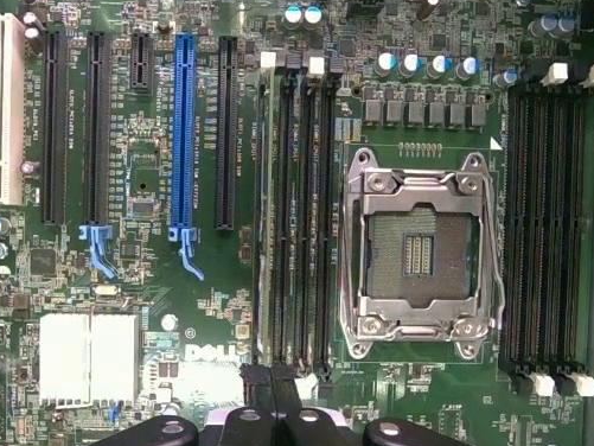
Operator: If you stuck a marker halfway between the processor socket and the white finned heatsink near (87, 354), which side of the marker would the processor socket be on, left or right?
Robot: Right.
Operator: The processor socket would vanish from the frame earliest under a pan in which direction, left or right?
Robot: Left.
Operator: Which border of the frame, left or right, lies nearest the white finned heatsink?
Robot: Left.
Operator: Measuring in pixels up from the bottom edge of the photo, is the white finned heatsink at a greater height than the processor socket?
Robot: No.
